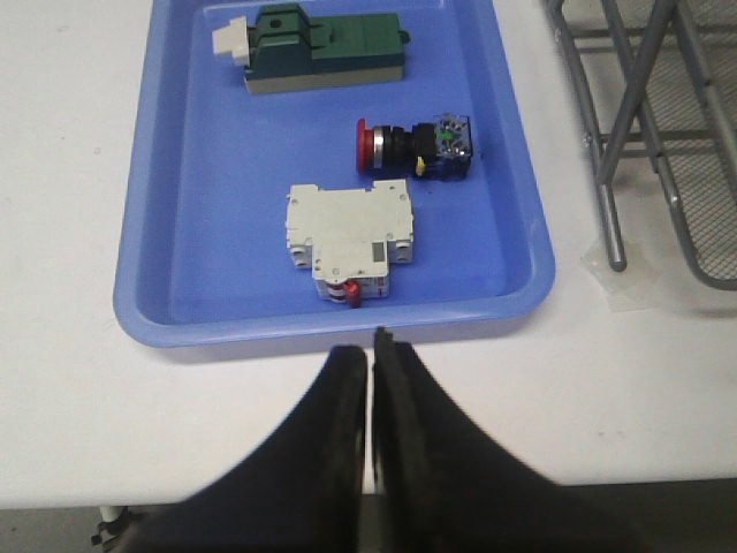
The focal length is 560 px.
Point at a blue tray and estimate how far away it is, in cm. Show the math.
Position in the image: (209, 275)
Endpoints: (130, 173), (532, 173)
Apparent size = 532 − 130 = 402 px
Real size ≈ 26.1 cm
Depth = focal length × real size ÷ apparent size = 560 × 26.1 ÷ 402 = 36.4 cm
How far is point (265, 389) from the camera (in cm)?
33.5
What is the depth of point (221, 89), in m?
0.44
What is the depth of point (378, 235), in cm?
33.5
